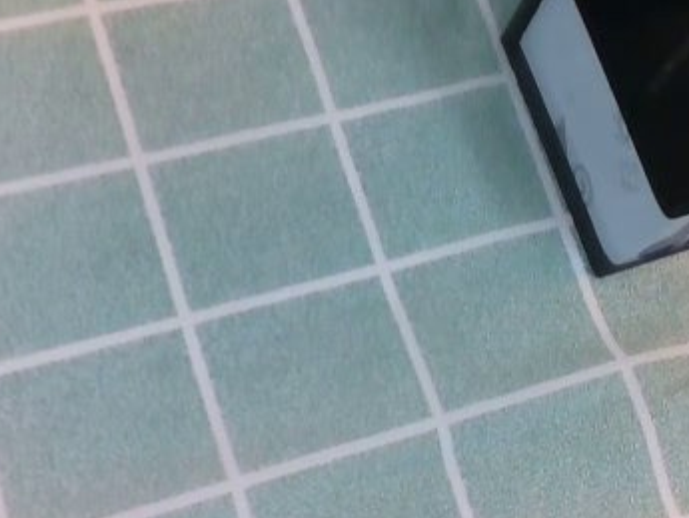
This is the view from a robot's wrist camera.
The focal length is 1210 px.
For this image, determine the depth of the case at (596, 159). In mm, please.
282 mm

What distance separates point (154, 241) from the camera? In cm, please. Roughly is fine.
28 cm

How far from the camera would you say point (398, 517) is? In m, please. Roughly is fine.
0.27 m

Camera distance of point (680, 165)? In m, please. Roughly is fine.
0.27 m

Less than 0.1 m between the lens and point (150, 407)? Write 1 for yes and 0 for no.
0

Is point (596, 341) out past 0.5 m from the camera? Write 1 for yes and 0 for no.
0

